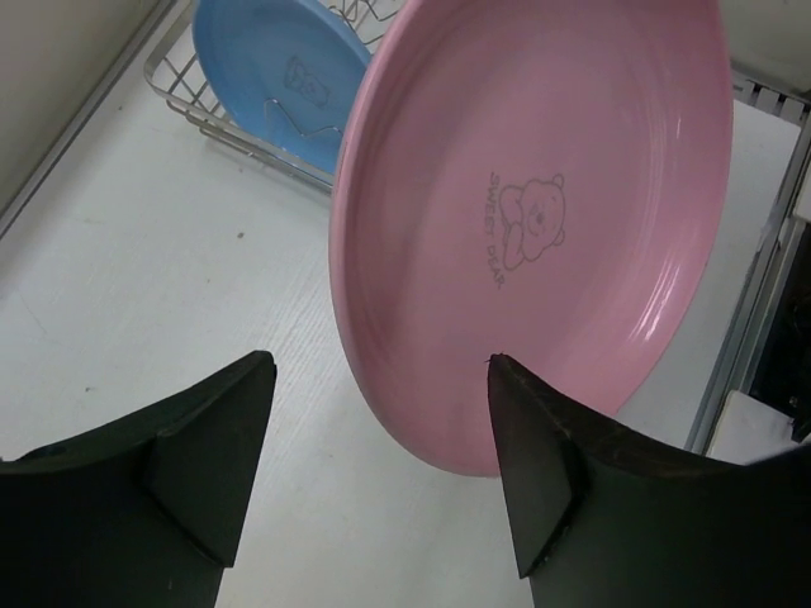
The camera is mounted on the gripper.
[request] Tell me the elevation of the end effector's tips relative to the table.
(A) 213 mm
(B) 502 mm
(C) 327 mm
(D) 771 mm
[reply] C
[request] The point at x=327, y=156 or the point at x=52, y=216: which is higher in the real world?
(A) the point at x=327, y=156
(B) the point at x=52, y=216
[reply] A
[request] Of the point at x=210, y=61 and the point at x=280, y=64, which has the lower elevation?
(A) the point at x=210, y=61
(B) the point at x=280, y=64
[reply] A
